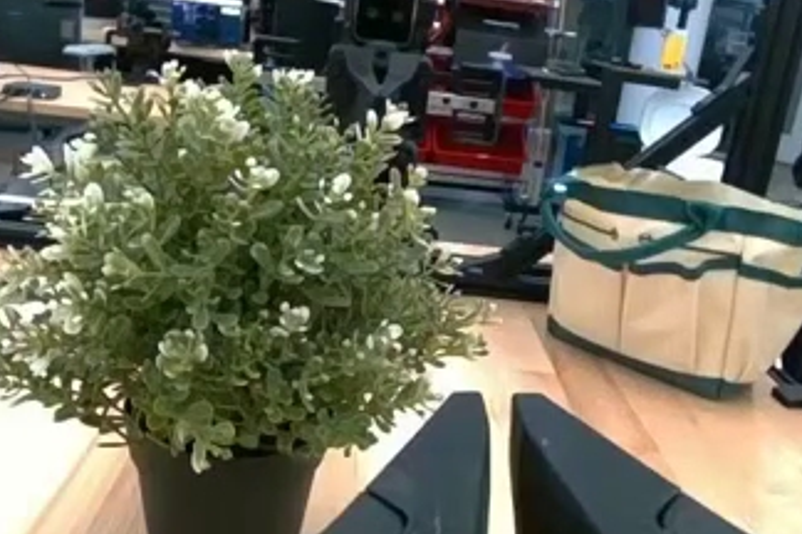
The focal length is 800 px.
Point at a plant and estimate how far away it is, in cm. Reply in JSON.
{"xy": [228, 317], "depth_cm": 25.2}
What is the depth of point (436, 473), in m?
0.079
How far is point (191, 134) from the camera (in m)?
0.263
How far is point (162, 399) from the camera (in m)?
0.255
